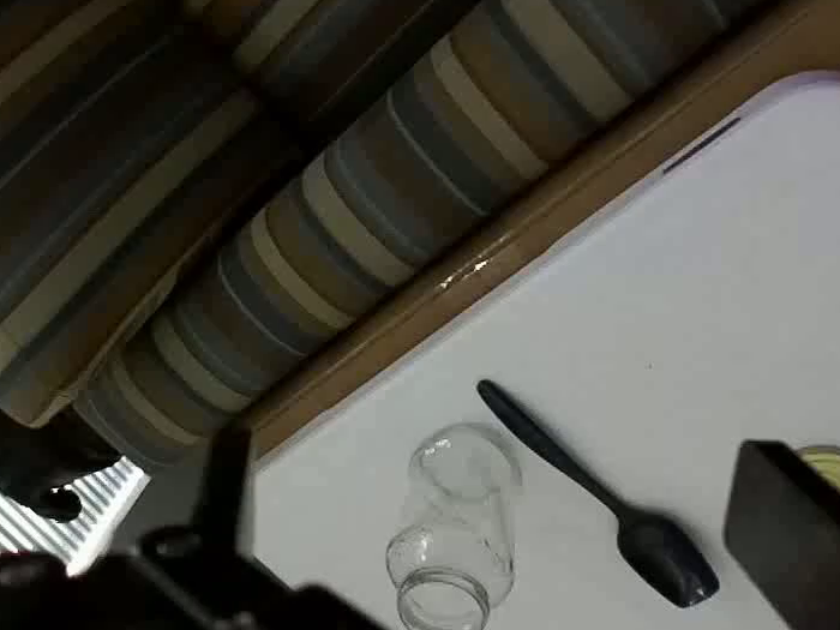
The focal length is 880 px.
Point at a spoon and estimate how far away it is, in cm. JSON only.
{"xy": [659, 551], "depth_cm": 70.4}
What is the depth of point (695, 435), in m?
0.67
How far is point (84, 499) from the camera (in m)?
1.28
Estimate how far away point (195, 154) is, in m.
0.77
